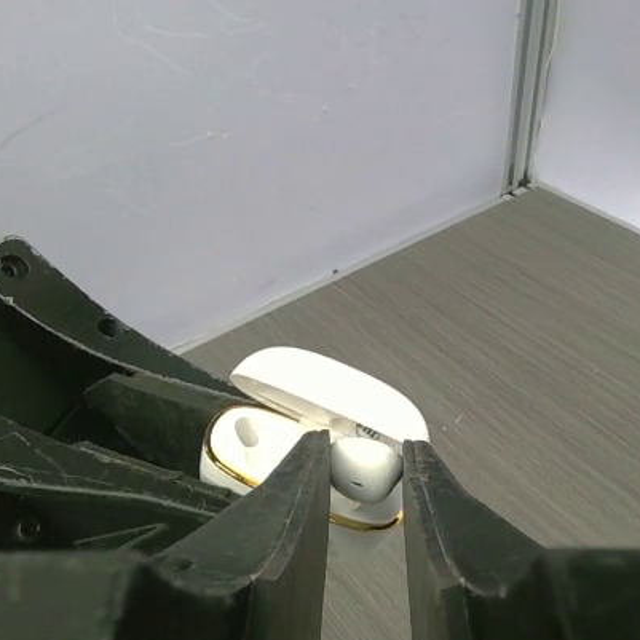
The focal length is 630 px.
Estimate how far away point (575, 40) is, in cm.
75.1
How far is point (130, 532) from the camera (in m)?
0.152
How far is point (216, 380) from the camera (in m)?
0.178
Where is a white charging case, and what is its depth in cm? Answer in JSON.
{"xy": [312, 391], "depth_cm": 15.4}
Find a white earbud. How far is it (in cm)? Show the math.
Pixel: (364, 463)
Edges: (367, 439), (367, 503)
Size in pixels = 503 - 439 = 64 px
Real size ≈ 1.5 cm
Distance = focal length · real size / size in pixels = 630 · 1.5 / 64 = 14.8 cm
